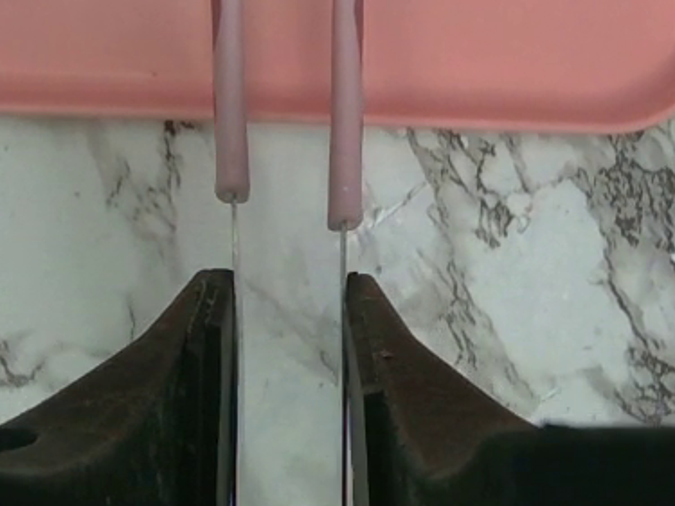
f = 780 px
(1) Along the viewing direction, how far away is pixel (278,227)?
A: 0.207 m
B: 0.097 m
Solution: A
(2) Looking at this photo, what's the depth of pixel (387,193)?
A: 0.021 m
B: 0.210 m
C: 0.098 m
D: 0.045 m
Solution: B
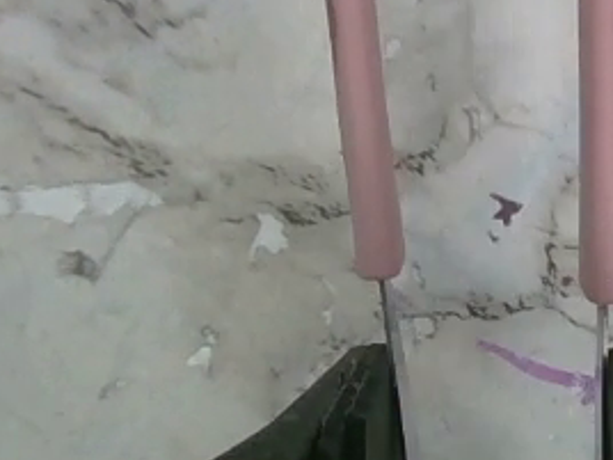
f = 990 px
(3) Along the viewing direction, how far away is pixel (438,381)?
A: 0.406 m
B: 0.199 m
Solution: B
(4) Looking at this photo, what's the depth of pixel (513,65)?
A: 0.193 m
B: 0.311 m
C: 0.500 m
Solution: A
